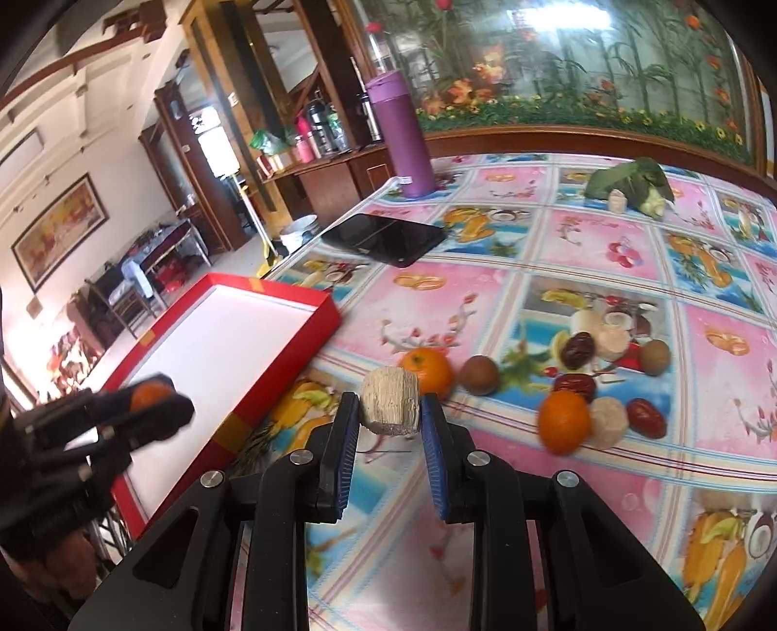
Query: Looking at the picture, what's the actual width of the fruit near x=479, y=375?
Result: roughly 2.4 centimetres
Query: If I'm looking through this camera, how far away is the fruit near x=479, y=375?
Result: roughly 16.1 centimetres
